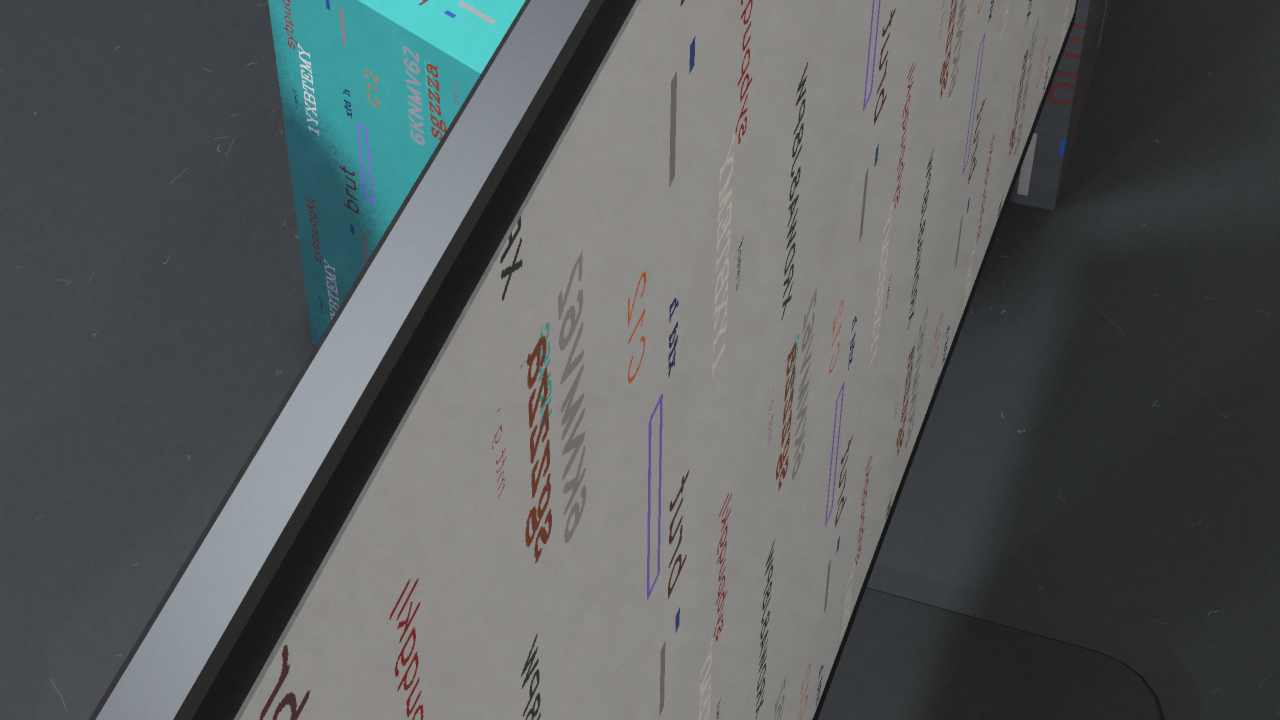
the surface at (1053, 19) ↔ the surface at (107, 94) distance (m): 0.376
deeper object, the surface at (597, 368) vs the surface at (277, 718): surface at (597, 368)
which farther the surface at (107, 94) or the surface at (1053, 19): surface at (107, 94)
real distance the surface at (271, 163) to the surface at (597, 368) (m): 0.611
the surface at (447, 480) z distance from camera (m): 0.261
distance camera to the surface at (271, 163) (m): 0.904
